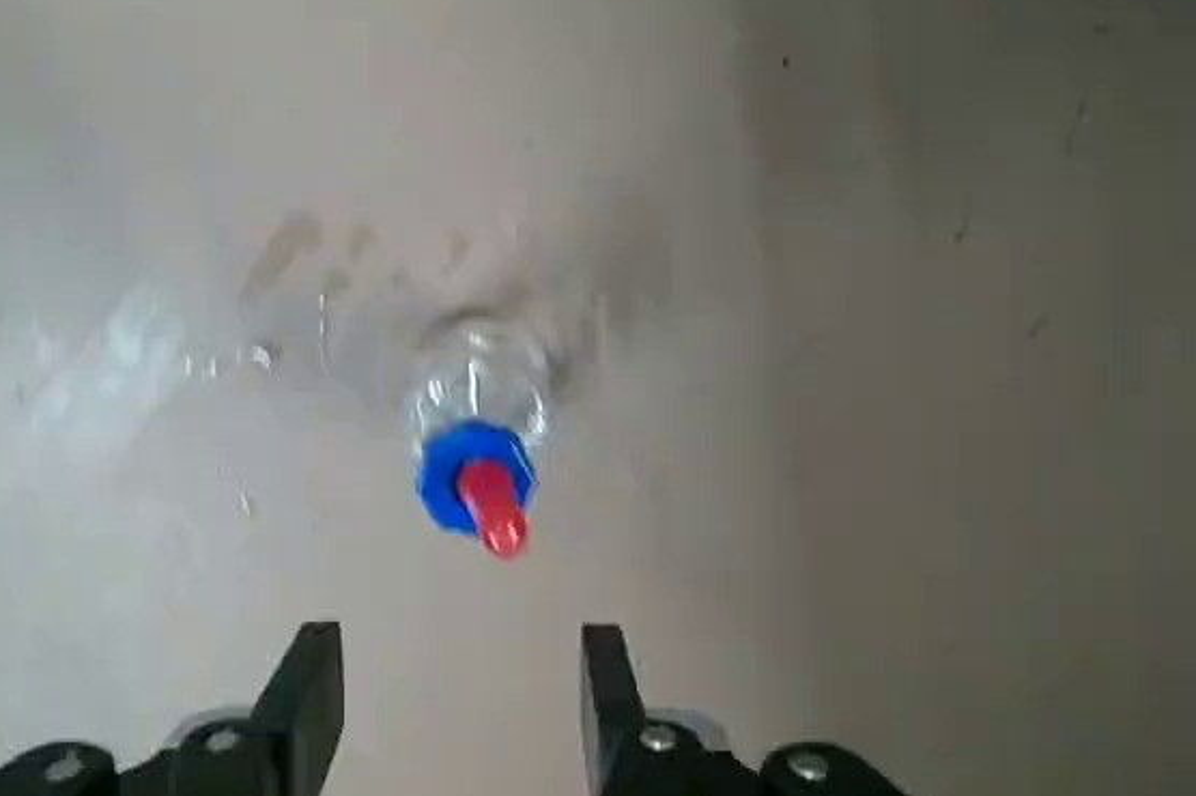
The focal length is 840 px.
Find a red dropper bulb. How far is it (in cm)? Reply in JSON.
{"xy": [487, 487], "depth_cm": 24.0}
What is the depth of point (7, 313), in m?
0.345
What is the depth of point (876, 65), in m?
0.318
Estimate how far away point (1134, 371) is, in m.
0.354
